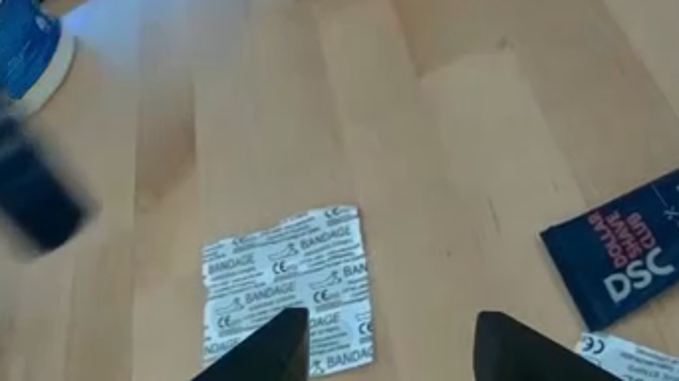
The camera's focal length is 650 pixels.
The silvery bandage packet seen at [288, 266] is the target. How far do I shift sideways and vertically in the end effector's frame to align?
You'd move 0.032 meters left and 0.072 meters down.
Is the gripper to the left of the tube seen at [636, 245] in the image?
yes
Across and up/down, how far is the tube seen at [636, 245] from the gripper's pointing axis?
Shift 0.101 meters right and 0.031 meters down.
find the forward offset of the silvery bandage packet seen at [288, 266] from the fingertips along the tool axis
0.193 meters.
